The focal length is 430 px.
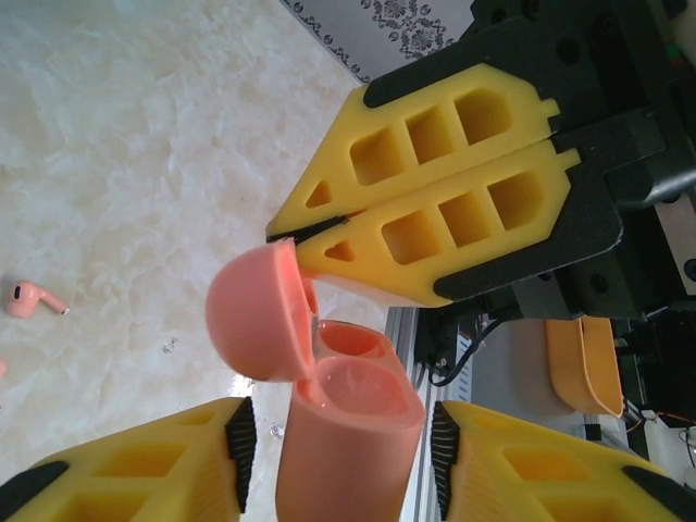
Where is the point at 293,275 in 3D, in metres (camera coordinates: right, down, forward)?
(-0.008, 0.002, 0.072)

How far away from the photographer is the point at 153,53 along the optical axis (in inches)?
14.68

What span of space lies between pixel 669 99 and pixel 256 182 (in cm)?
36.1

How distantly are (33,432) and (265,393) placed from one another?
16.0 cm

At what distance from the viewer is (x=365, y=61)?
644 mm

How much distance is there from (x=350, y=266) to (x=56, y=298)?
250 millimetres

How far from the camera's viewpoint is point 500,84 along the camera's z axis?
0.288 feet

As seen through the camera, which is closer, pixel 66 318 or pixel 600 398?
pixel 66 318

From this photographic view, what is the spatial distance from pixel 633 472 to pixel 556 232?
4.5cm

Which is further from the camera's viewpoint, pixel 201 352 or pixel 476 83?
pixel 201 352

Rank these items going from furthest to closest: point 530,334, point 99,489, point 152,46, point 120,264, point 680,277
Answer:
point 530,334 → point 152,46 → point 120,264 → point 680,277 → point 99,489

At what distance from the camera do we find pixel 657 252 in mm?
111

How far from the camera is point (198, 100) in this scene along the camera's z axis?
39.2cm

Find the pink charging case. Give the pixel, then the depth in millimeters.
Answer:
(348, 457), 61 millimeters

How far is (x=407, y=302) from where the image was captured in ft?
0.323

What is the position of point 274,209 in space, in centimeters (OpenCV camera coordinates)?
(-6.5, -5.4, 41.9)

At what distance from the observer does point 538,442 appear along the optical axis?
70 millimetres

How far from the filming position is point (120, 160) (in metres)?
0.325
